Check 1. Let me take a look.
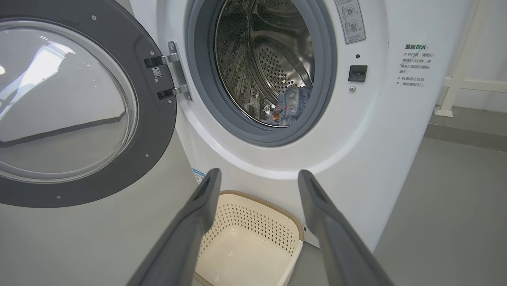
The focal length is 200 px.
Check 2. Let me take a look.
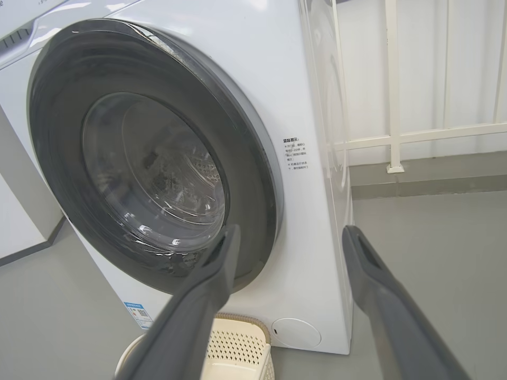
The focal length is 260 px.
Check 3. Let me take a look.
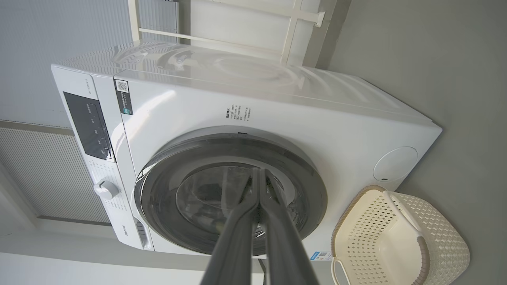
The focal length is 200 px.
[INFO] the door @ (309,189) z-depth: 41.1 centimetres
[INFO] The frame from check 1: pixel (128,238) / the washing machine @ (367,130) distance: 71.4 centimetres
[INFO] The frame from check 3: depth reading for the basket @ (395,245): 51.0 centimetres
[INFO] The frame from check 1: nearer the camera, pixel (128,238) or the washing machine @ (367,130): The washing machine @ (367,130)
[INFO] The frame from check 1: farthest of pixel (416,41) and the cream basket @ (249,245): The cream basket @ (249,245)
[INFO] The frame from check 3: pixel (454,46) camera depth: 40.1 centimetres
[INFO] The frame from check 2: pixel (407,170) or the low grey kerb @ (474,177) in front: The low grey kerb @ (474,177)
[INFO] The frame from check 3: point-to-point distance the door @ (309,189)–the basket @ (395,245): 33.8 centimetres
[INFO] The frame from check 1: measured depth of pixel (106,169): 43.3 centimetres
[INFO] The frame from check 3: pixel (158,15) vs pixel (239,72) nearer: Pixel (239,72)
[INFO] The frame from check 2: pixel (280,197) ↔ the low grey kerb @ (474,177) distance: 91.9 centimetres
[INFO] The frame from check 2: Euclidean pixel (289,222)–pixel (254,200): 8.3 centimetres
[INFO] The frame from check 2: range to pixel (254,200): 35.0 centimetres
